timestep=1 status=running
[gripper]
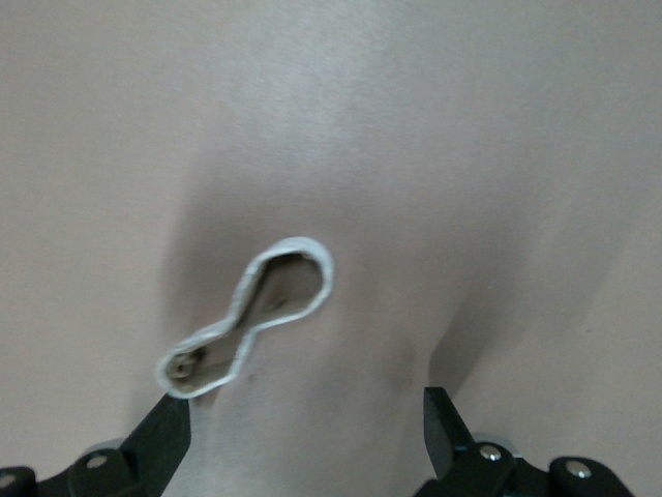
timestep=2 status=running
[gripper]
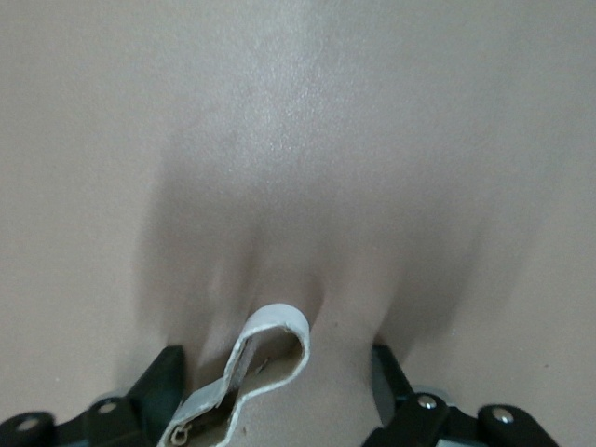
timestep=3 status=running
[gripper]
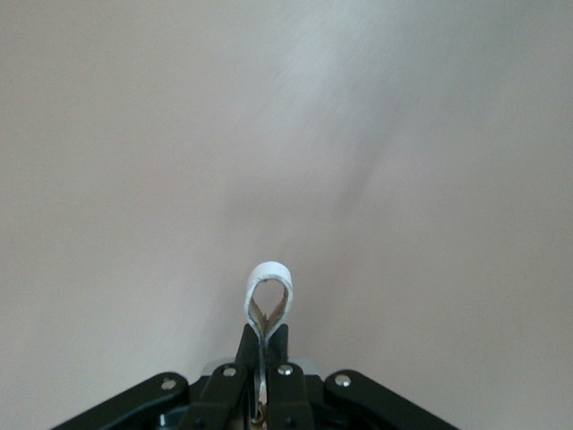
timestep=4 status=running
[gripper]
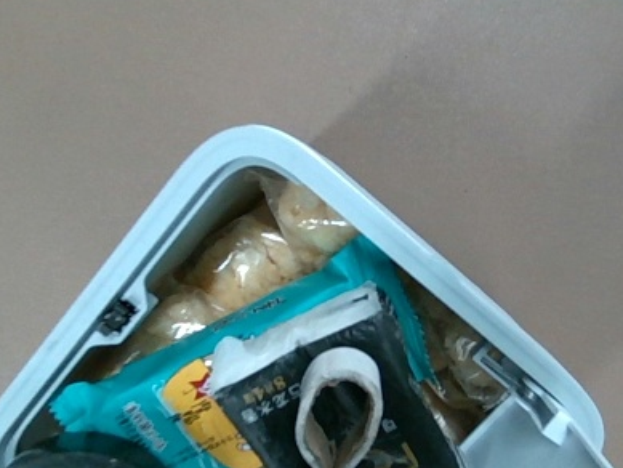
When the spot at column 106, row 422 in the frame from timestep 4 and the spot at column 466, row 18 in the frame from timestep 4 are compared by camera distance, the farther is the spot at column 466, row 18 in the frame from timestep 4.
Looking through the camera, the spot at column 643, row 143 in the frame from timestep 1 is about 13.7 cm away.
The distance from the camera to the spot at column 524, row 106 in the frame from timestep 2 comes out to 13.4 cm.
